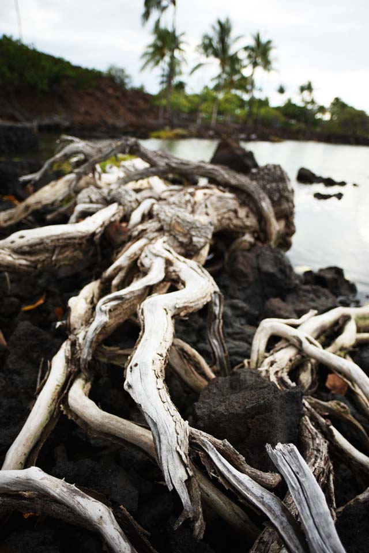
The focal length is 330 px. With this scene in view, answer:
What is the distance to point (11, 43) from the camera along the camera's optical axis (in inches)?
1227

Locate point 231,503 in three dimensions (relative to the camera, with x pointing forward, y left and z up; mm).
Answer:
(1488, -211, -1019)

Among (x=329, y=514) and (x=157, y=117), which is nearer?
(x=329, y=514)

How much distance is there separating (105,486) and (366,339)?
249cm

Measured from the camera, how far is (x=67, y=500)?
4.26 feet

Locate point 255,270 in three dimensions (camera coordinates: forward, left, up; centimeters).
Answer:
(407, -87, 7)

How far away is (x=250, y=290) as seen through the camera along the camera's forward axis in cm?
392

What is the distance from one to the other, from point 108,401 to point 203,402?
2.17 feet

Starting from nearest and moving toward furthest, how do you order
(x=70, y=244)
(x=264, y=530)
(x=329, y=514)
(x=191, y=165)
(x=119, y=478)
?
(x=329, y=514) → (x=264, y=530) → (x=119, y=478) → (x=70, y=244) → (x=191, y=165)

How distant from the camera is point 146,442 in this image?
162cm

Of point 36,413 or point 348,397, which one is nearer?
point 36,413

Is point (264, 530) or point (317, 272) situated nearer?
point (264, 530)

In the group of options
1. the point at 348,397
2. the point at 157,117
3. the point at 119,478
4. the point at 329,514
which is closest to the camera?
the point at 329,514

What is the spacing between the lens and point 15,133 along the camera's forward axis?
13.2 metres

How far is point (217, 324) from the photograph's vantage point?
2.48m

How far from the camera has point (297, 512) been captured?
134cm

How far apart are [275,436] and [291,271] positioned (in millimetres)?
2837

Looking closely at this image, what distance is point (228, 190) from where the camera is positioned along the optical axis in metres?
5.06

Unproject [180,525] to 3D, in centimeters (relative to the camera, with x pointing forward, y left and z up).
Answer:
(143, 2, -107)

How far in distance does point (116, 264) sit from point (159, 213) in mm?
923

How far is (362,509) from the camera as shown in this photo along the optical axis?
1380 millimetres

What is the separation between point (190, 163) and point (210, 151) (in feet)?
44.4

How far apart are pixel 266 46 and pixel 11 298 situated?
188ft
